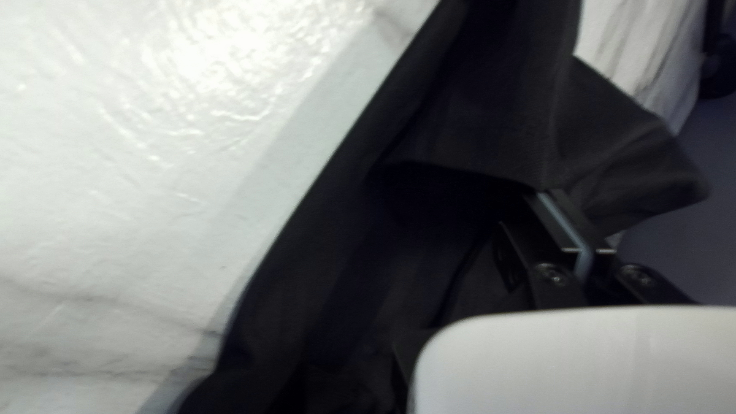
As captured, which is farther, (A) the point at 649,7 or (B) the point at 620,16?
(A) the point at 649,7

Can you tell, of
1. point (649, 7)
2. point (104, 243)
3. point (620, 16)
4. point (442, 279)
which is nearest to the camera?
point (104, 243)

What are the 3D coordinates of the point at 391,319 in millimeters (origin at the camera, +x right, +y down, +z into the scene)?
(13, 64, 251)

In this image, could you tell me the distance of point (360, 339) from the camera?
23.5 centimetres

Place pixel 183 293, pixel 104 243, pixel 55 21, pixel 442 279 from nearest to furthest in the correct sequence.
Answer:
pixel 55 21, pixel 104 243, pixel 183 293, pixel 442 279

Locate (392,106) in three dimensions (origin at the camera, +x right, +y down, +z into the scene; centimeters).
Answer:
(1.1, -4.5, 20.2)

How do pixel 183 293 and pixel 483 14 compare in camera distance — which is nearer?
pixel 183 293

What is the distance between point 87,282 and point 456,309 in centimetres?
22.5

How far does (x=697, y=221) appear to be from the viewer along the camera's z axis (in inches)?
23.10

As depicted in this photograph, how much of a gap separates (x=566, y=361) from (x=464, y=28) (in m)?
0.179

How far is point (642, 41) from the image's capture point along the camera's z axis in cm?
42.5

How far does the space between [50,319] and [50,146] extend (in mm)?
53

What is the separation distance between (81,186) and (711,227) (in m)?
0.687

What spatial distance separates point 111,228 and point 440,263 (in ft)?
0.617

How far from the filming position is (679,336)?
0.249 feet

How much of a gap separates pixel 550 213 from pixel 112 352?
151 mm

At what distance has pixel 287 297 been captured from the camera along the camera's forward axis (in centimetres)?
19.0

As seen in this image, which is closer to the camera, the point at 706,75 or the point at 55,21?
the point at 55,21

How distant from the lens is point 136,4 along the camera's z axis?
4.89 inches

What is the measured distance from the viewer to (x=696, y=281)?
0.555 metres

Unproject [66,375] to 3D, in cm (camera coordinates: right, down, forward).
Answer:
(-9.7, 5.5, 14.0)

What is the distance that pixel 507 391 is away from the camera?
0.068 metres

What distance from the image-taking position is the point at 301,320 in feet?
0.648
